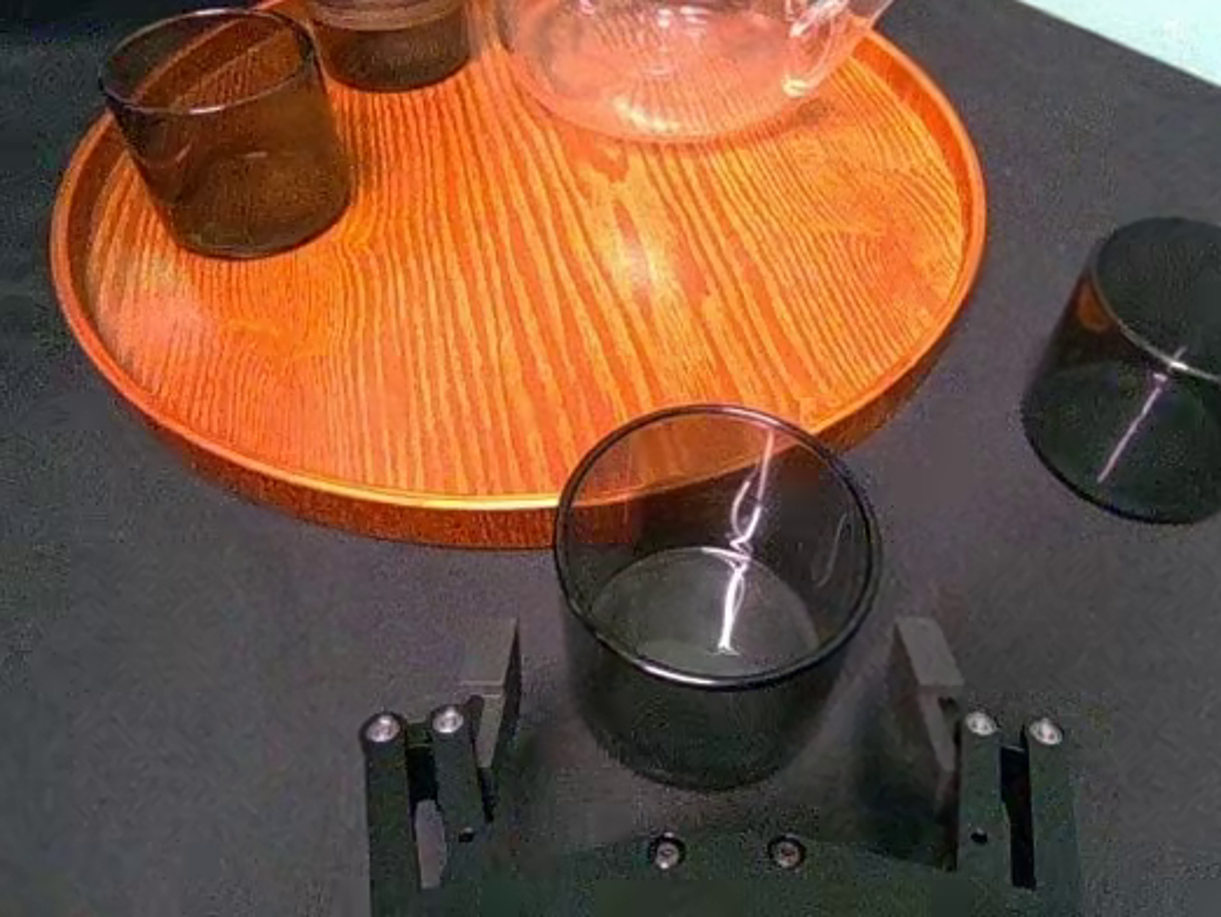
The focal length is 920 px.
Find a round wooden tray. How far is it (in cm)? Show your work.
Pixel: (506, 307)
Opposite edges: (107, 381), (947, 103)
Apparent span = sqrt((947 - 107)^2 + (381 - 103)^2) = 885 px
Real span ≈ 31.2 cm
Depth = focal length * real span / apparent span = 920 * 31.2 / 885 = 32.4 cm
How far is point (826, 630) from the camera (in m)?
0.216
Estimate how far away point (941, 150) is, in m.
0.370
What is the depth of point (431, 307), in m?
0.303
